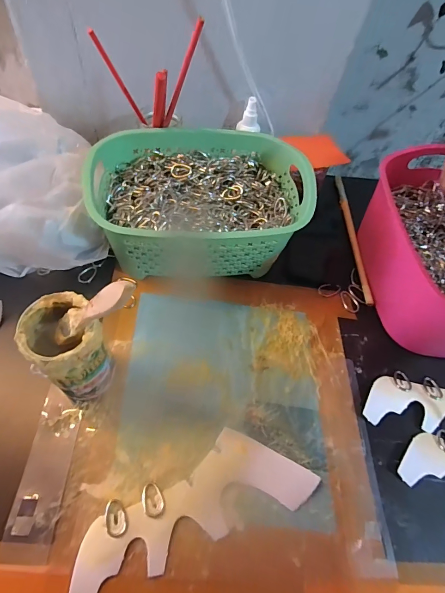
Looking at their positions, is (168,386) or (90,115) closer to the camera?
(168,386)

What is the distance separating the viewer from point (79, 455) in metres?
0.348

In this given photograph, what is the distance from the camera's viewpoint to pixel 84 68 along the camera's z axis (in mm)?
480

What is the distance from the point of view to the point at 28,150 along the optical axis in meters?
0.432

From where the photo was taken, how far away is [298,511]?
347 millimetres

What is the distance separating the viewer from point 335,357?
0.439 meters

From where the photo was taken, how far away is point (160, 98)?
410mm

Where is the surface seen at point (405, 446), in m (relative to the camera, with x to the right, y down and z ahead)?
(0.194, 0.158, 0.388)

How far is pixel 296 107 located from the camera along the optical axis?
53.5 centimetres

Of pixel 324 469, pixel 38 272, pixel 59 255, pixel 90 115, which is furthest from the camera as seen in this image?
pixel 90 115

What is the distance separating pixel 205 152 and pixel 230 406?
1.162 ft

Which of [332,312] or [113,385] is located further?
[332,312]

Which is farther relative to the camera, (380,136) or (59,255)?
(380,136)

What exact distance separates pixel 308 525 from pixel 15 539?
0.883ft

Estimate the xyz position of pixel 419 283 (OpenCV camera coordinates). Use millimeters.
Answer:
(210, -15, 381)

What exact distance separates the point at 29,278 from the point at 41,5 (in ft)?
1.168

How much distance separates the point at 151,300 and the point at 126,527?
244 millimetres

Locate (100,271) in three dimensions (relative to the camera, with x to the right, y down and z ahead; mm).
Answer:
(-172, -37, 471)

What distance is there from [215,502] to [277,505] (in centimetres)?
6.1

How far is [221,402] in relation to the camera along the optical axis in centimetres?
38.9

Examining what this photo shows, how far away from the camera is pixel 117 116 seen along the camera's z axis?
556 mm

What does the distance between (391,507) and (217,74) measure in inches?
22.97

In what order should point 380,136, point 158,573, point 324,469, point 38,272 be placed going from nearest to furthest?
point 158,573 < point 324,469 < point 38,272 < point 380,136
